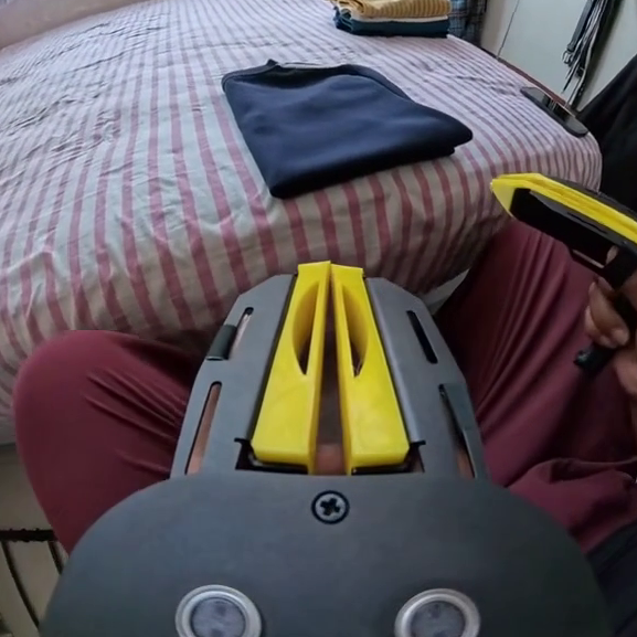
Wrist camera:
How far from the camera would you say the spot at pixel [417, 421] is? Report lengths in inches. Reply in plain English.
From where the picture was taken, the spot at pixel [417, 421] is about 2.8 inches away.

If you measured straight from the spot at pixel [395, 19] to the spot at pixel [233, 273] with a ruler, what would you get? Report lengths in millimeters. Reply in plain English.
Between the spot at pixel [395, 19] and the spot at pixel [233, 273], the distance is 1006 millimeters.

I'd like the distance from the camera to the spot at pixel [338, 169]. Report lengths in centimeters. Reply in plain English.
From where the picture was taken, the spot at pixel [338, 169] is about 34.4 centimeters away.

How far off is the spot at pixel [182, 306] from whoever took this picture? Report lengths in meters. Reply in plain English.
From where the picture was taken, the spot at pixel [182, 306] is about 0.348 meters away.

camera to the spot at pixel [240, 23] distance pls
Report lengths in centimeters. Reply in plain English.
The spot at pixel [240, 23] appears at a camera distance of 72.7 centimeters.

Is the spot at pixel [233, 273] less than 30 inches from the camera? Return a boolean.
true

